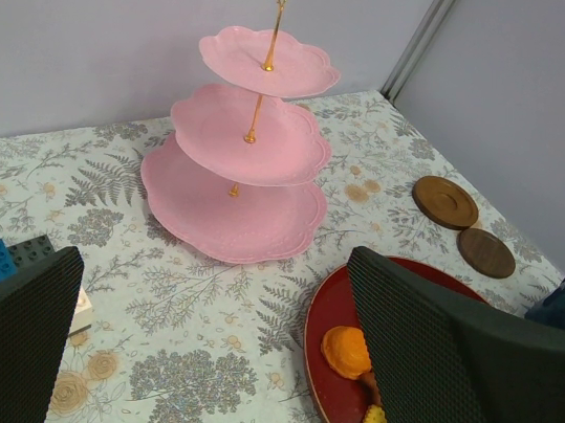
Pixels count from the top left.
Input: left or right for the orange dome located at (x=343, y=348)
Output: right
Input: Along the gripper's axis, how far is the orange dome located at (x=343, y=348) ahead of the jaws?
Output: 107mm
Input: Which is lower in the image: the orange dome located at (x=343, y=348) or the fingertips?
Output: the orange dome located at (x=343, y=348)
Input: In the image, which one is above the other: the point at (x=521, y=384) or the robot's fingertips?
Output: the robot's fingertips
